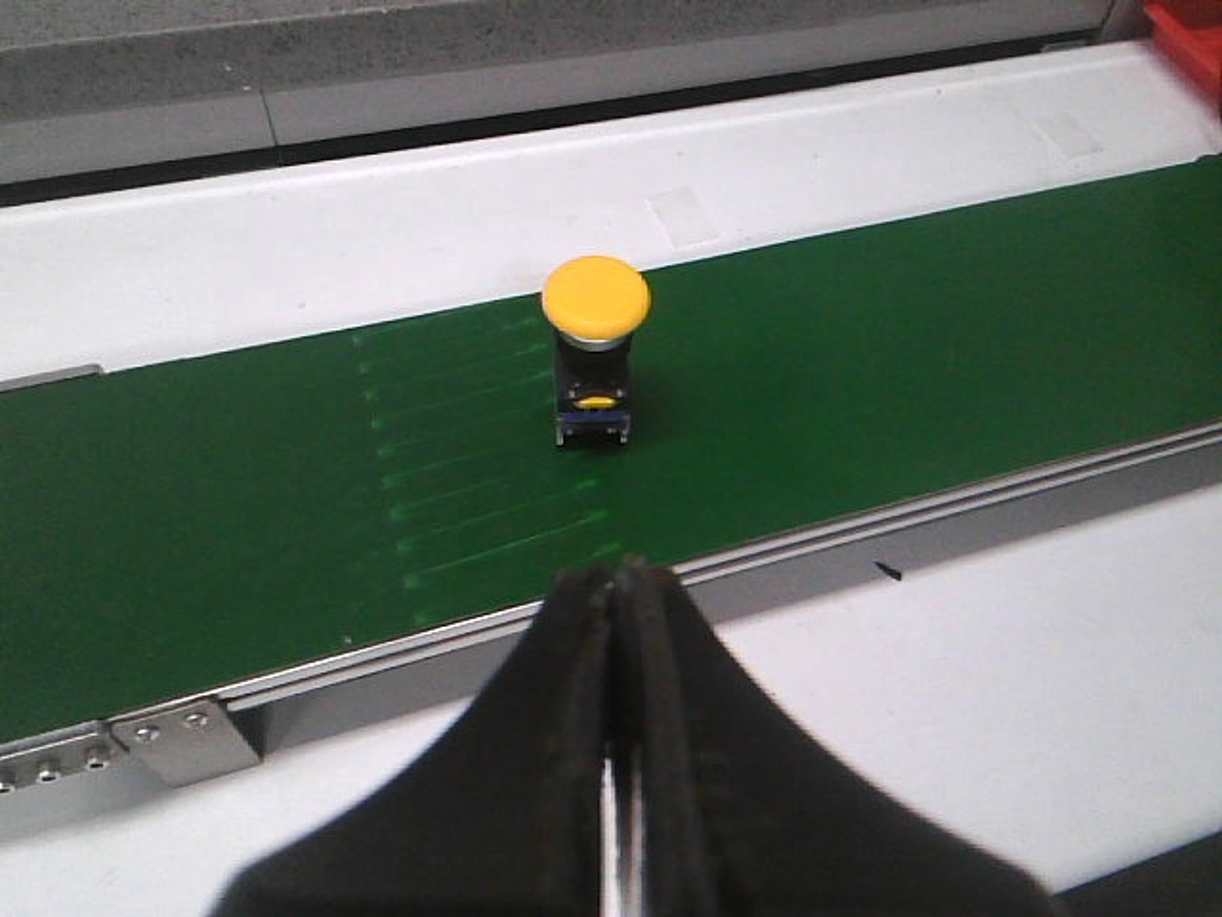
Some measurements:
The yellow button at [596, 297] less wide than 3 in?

yes

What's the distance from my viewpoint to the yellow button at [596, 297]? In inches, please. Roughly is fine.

12

